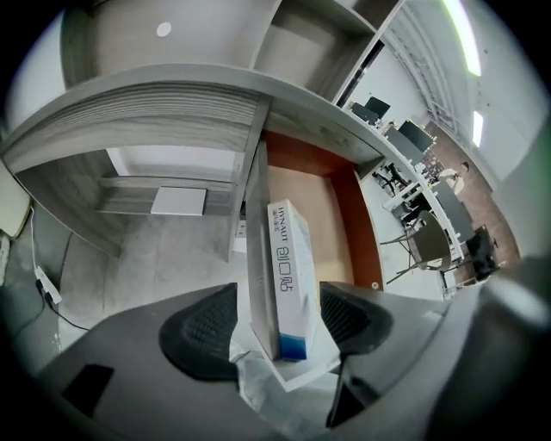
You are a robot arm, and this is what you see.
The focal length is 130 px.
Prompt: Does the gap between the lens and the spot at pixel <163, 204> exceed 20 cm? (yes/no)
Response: yes

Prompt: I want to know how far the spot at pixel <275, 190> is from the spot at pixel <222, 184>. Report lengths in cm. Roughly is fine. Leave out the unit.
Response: 37

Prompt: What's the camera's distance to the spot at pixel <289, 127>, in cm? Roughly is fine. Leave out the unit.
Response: 14

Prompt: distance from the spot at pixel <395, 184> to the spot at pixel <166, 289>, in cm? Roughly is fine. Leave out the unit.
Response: 416

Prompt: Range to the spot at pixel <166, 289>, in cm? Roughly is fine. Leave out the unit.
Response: 47

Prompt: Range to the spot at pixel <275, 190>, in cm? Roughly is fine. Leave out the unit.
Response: 21

